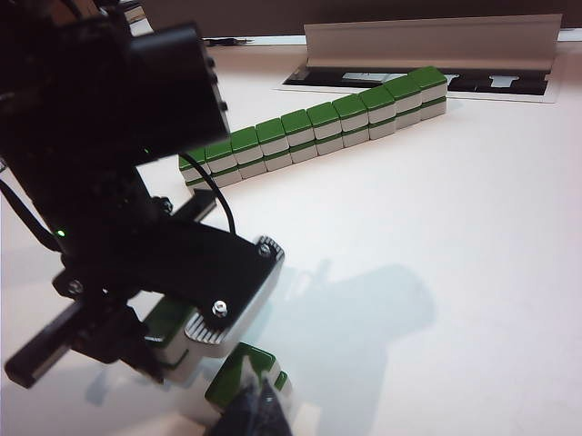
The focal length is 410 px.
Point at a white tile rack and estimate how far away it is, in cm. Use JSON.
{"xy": [426, 41], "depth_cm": 59.2}
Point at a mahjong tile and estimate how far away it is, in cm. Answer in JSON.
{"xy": [167, 331], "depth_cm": 26.5}
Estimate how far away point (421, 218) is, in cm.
39.5
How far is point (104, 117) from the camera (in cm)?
19.3
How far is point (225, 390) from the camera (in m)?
0.271
